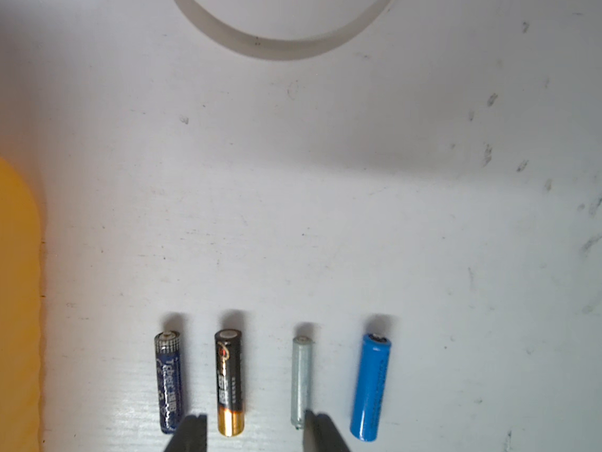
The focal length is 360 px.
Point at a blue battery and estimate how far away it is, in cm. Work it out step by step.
Position in the image: (375, 352)
Edge pixels: (361, 440), (377, 335)
Apparent span = √((377 - 361)² + (440 - 335)²) = 106 px
Actual span ≈ 5.2 cm
Depth = focal length · actual span / apparent span = 360 · 5.2 / 106 = 17.7 cm
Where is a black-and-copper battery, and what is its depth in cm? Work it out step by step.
Position in the image: (227, 339)
Edge pixels: (228, 328), (231, 436)
Apparent span = √((231 - 228)² + (436 - 328)²) = 108 px
Actual span ≈ 5.2 cm
Depth = focal length · actual span / apparent span = 360 · 5.2 / 108 = 17.3 cm
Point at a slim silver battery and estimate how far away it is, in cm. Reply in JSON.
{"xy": [301, 343], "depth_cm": 18.3}
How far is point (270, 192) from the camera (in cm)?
18.2
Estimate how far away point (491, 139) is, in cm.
17.7
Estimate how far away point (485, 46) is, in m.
0.173
